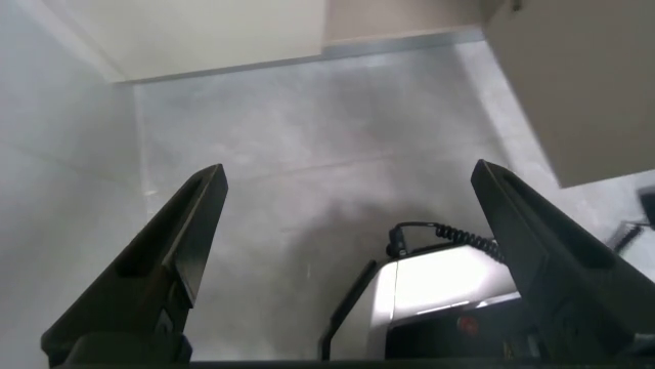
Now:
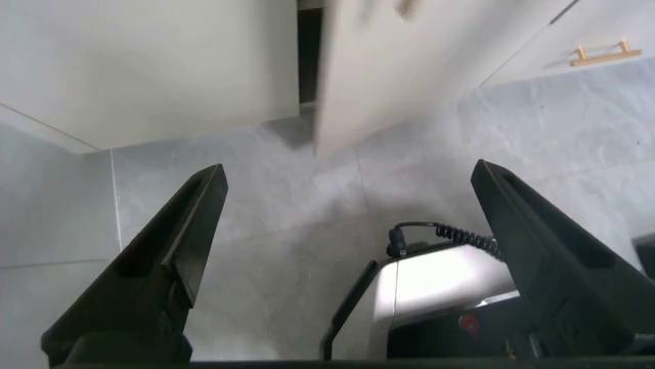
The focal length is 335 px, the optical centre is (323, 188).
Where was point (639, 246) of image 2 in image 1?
[642, 196]
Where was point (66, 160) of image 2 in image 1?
[99, 86]
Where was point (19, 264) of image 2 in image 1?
[62, 165]
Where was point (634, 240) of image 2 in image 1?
[638, 190]
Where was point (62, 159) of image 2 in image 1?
[96, 84]
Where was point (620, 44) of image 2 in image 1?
out of view
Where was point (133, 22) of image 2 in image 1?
out of view
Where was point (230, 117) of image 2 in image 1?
[257, 49]
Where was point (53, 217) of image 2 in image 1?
[89, 134]
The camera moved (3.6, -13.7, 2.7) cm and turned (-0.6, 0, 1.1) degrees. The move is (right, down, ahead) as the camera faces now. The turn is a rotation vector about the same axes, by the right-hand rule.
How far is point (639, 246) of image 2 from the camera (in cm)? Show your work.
In image 1: (642, 196)
Lens distortion: too large to triangulate
Depth ≈ 75.9 cm
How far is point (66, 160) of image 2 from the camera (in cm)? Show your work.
In image 1: (99, 86)
Lens distortion: small
Without the rotation = (99, 86) rotated by (0.6, 0, -1.1) degrees = (96, 86)
Shift in y = 86 − 160 = -74 px
Pixels from centre = 86 − 188 = -102 px
Depth = (focal length × move down − pixels from centre × move ahead) ÷ shift = (335 × (-13.7) − (-102) × 2.7) ÷ (-74) = (-4589.5 − (-275.4)) ÷ (-74) = -4314.1 ÷ (-74) = 58.3 cm
